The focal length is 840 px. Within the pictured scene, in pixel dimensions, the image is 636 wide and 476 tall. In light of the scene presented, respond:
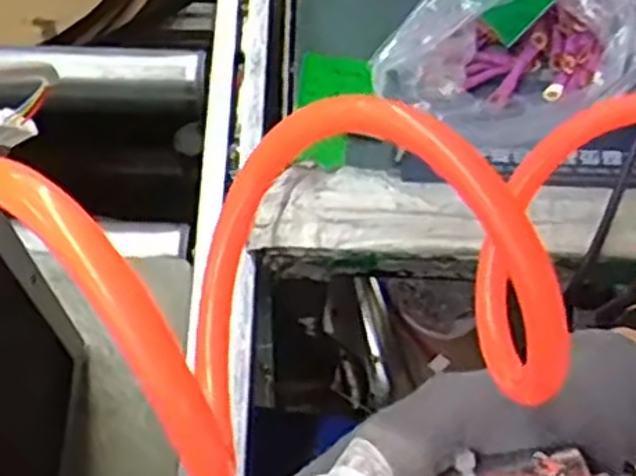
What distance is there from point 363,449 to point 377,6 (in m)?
0.443

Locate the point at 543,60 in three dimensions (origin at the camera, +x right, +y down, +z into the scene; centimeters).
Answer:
(15.5, -12.2, 57.8)

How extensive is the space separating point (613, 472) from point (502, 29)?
36.4cm

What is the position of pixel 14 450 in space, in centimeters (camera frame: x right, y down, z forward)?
(-16.1, 11.3, 45.0)

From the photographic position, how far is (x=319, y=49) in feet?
2.004

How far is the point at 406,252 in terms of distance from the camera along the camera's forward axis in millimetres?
529

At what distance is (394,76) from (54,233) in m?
0.425

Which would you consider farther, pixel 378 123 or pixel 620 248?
pixel 620 248

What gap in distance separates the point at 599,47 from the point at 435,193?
151mm

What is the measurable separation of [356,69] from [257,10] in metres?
0.104

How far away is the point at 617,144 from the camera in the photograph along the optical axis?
555 millimetres

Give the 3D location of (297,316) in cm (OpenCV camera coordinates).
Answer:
(-1.5, 5.7, 62.3)

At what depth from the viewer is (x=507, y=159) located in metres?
0.549

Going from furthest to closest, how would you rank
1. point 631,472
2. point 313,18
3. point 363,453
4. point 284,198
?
point 313,18, point 284,198, point 631,472, point 363,453

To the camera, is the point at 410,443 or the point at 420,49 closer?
the point at 410,443

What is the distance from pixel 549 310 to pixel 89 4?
2.460 feet

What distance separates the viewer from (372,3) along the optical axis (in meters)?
0.623

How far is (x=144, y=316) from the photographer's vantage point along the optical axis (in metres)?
0.134

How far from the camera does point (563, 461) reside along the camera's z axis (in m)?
0.269

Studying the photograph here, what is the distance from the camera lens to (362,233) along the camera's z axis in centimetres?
52.8

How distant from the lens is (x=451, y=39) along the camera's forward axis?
1.854 feet

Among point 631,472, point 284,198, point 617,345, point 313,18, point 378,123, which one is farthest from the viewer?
point 313,18
